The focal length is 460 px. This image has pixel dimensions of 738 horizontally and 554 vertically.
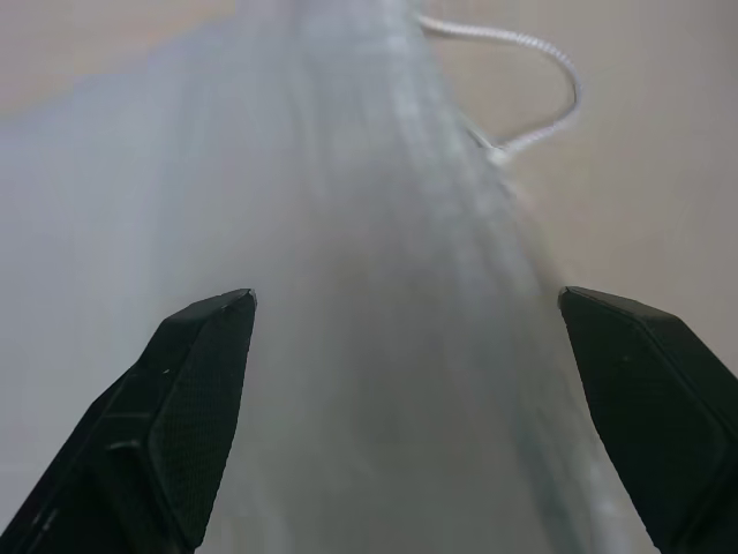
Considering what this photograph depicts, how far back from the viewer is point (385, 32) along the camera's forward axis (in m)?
0.164

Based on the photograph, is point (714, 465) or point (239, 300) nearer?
point (714, 465)

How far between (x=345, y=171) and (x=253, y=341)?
0.201 ft

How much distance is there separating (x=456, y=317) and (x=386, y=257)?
25 millimetres

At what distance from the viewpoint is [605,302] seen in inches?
3.24

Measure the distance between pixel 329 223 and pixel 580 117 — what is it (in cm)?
9.0

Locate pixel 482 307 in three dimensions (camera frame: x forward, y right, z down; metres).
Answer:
(0.114, 0.029, 0.007)

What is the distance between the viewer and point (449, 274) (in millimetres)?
120

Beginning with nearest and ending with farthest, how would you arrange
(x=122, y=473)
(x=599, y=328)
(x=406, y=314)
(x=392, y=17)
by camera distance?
(x=122, y=473) → (x=599, y=328) → (x=406, y=314) → (x=392, y=17)

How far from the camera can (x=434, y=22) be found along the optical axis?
0.546ft

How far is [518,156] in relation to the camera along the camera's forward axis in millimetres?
140

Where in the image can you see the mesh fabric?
(345, 289)

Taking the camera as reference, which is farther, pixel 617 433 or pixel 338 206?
pixel 338 206

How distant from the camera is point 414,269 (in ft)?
0.399

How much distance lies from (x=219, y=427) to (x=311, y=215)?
7.2 cm

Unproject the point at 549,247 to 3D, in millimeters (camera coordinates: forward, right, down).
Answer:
(125, 50, -9)

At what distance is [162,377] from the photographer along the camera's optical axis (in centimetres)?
6.4

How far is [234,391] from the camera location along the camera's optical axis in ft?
0.275
